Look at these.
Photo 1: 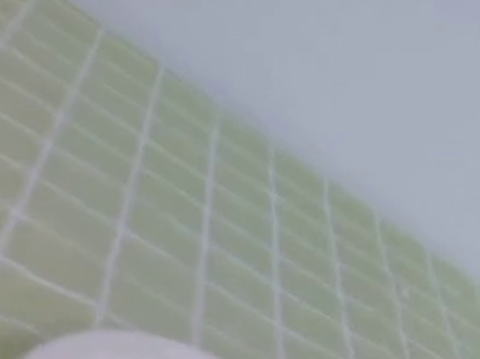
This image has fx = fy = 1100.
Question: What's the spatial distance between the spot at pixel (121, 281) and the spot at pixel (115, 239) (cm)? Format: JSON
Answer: {"estimate_cm": 3.5}

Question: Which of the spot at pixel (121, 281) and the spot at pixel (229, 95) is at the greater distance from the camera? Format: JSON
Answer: {"estimate": "spot at pixel (229, 95)"}

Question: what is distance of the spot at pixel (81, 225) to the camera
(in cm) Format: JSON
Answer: {"estimate_cm": 53.2}

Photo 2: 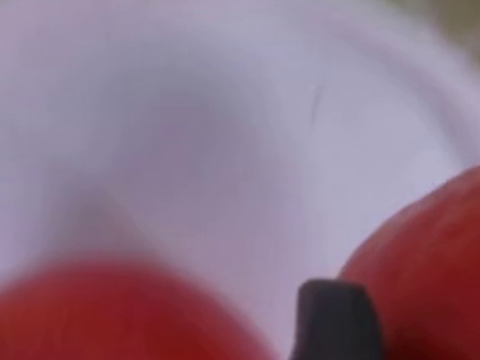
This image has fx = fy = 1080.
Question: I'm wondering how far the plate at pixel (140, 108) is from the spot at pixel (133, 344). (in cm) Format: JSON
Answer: {"estimate_cm": 6.2}

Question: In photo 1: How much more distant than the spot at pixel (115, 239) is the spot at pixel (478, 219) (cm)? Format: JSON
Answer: {"estimate_cm": 29.2}

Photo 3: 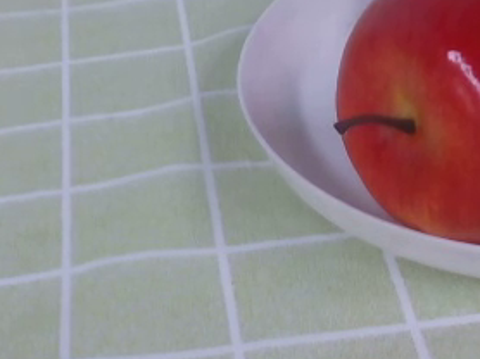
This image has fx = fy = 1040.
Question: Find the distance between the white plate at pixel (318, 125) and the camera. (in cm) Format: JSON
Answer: {"estimate_cm": 36.0}

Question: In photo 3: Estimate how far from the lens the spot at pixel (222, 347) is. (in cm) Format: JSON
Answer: {"estimate_cm": 28.8}

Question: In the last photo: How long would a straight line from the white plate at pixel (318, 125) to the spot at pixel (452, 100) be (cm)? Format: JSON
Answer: {"estimate_cm": 9.8}

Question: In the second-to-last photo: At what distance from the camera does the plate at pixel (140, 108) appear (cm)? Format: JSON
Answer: {"estimate_cm": 24.3}

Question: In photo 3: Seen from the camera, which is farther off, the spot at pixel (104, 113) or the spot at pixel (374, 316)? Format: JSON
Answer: {"estimate": "spot at pixel (104, 113)"}

